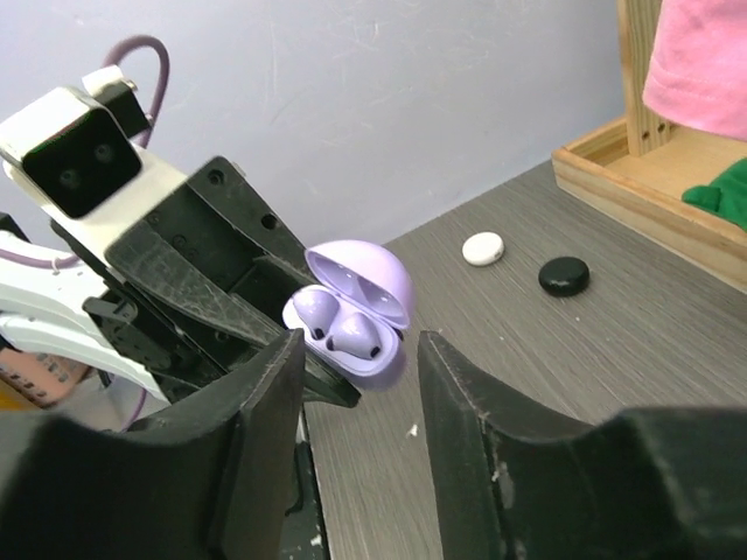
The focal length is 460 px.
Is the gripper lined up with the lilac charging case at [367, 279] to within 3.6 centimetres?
yep
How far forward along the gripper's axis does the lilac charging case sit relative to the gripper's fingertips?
about 1.4 centimetres
